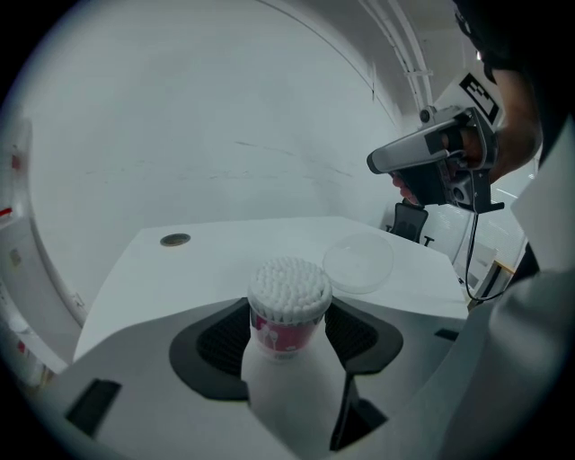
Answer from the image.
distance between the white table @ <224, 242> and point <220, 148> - 44.9 cm.
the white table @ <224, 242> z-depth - 28.4 cm.
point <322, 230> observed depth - 47.1 cm.
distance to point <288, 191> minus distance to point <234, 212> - 14.0 cm.
